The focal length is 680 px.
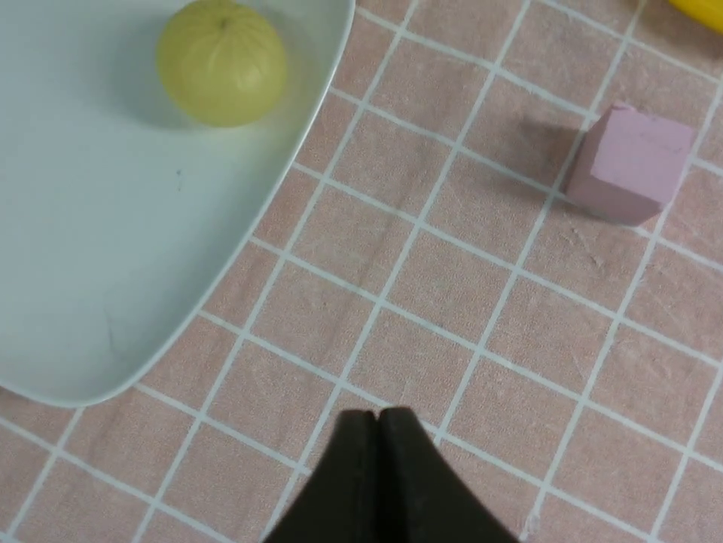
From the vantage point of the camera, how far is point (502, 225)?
0.316 meters

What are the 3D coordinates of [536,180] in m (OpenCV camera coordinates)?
(0.081, -0.042, 0.320)

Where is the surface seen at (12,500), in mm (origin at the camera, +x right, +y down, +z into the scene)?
(-155, 101, 299)

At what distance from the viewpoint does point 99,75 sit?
0.326 metres

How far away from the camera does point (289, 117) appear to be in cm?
31.3

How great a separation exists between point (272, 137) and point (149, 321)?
0.100 meters

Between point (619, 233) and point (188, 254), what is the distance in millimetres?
196

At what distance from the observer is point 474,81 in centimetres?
32.9

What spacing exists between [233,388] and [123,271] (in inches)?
2.88

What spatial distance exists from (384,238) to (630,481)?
15.0cm

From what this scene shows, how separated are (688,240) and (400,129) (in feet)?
0.461

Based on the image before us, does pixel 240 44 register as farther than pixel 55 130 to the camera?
No

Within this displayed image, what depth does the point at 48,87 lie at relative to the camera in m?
0.326

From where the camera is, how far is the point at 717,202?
31.7cm

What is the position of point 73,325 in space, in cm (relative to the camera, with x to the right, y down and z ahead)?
(-12.9, 2.4, 30.4)

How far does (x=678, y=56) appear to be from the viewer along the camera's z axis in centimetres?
33.0

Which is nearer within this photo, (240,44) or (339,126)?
(240,44)

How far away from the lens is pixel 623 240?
0.314 meters

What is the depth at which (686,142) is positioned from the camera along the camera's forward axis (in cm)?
28.6

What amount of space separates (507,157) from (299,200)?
9.9 centimetres
